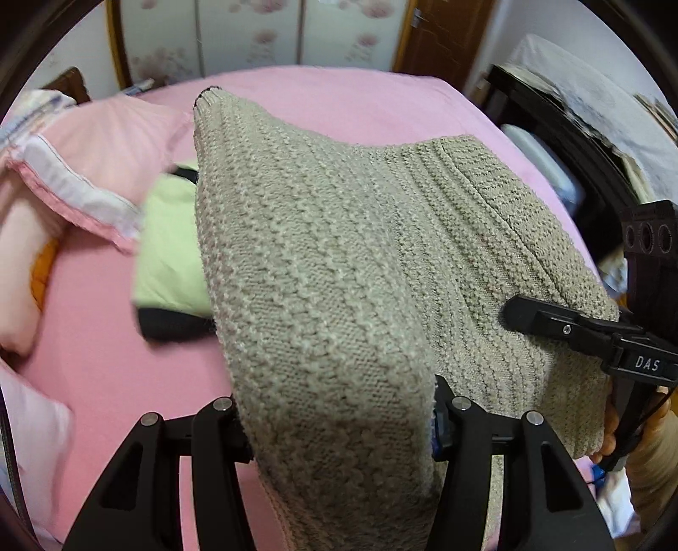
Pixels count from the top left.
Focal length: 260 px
[INFO] farther-by the spot at pixel (445,82) vs the pale green folded garment at pixel (169,249) (inches): 26.8
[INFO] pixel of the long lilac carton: long lilac carton not found
